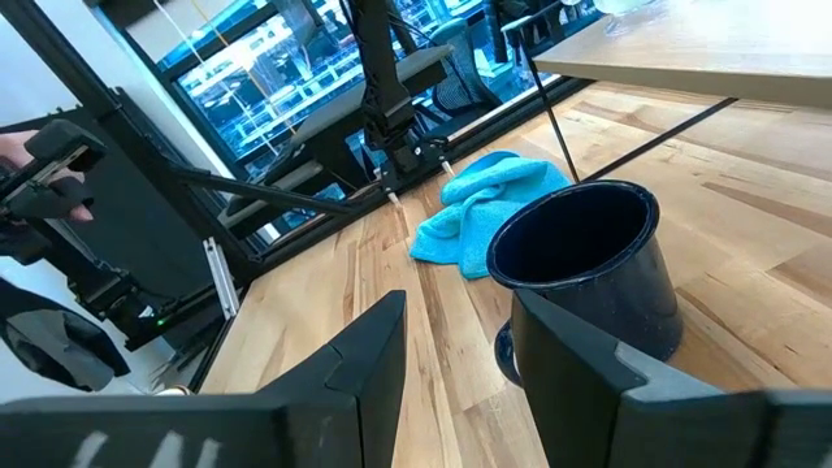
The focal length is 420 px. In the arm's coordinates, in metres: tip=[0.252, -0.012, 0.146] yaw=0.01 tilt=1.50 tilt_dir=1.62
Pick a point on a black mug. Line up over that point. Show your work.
Black mug: pixel (573, 248)
Going straight down, the gripper lands: below the picture
Gap right in the picture ~ 0.049 m
Gap up in the picture ~ 0.179 m
Picture right, in the arm's axes = (cos(yaw), sin(yaw)) = (cos(0.01), sin(0.01)) = (1.000, 0.010)
Picture up, in the arm's axes = (-sin(yaw), cos(yaw)) = (-0.010, 1.000)
Move = gap right * picture right + gap up * picture up = 0.049 * (1.000, 0.010) + 0.179 * (-0.010, 1.000) = (0.047, 0.179) m
Goal = tip + move = (0.252, -0.012) + (0.047, 0.179) = (0.299, 0.167) m
Distance to move = sqrt(0.047**2 + 0.179**2) = 0.185 m
Lined up before moving (within 0.02 m)? 0.185 >= 0.02, so no
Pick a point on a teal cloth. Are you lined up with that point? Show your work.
Teal cloth: pixel (507, 180)
Going straight down, the gripper lands: below the picture
Gap right in the picture ~ 0.034 m
Gap up in the picture ~ 0.397 m
Picture right, in the arm's axes = (cos(yaw), sin(yaw)) = (cos(0.01), sin(0.01)) = (1.000, 0.010)
Picture up, in the arm's axes = (-sin(yaw), cos(yaw)) = (-0.010, 1.000)
Move = gap right * picture right + gap up * picture up = 0.034 * (1.000, 0.010) + 0.397 * (-0.010, 1.000) = (0.030, 0.397) m
Goal = tip + move = (0.252, -0.012) + (0.030, 0.397) = (0.282, 0.385) m
Distance to move = sqrt(0.030**2 + 0.397**2) = 0.398 m
Lined up (within 0.02 m)? 0.398 >= 0.02, so no
